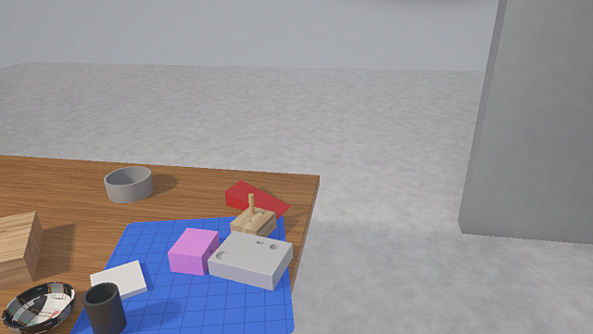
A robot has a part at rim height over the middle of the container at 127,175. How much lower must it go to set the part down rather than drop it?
approximately 4.1 centimeters
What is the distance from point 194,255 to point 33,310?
approximately 23.7 centimeters
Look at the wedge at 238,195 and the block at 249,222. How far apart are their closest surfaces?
approximately 2.4 centimeters
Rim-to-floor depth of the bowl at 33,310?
approximately 2.9 centimeters
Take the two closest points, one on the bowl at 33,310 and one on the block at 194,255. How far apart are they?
approximately 13.9 centimeters
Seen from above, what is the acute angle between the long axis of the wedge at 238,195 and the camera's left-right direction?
approximately 27 degrees
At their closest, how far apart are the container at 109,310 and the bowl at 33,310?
approximately 3.3 centimeters
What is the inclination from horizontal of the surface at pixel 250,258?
approximately 0 degrees
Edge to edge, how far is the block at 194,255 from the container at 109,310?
approximately 10.6 centimeters
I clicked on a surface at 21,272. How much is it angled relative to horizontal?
approximately 90 degrees
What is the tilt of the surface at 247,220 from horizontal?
approximately 0 degrees
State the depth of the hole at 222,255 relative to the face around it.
approximately 0.5 centimeters
